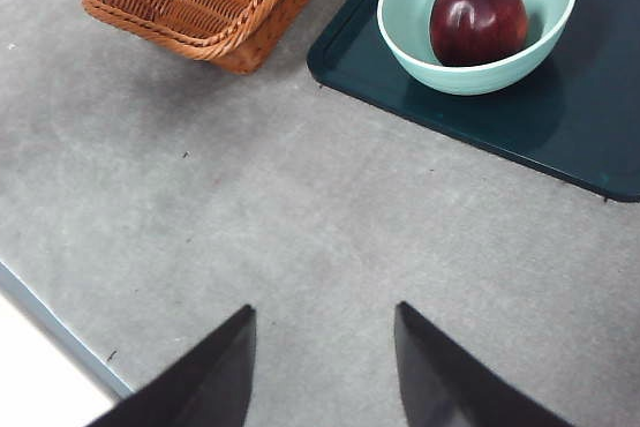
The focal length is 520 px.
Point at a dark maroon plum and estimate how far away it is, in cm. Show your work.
Position in the image: (477, 17)
Edges: (430, 19), (527, 19)
Span in the image = 527 - 430 = 97 px
True span ~ 5.9 cm
Distance from the camera = focal length * true span / span in the image = 520 * 5.9 / 97 = 31.6 cm
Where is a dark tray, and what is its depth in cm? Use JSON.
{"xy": [625, 117], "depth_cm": 32.0}
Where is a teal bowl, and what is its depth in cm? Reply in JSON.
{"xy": [458, 73], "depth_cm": 30.5}
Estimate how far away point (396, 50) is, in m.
0.323
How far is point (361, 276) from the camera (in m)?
0.328
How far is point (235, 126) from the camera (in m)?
0.417
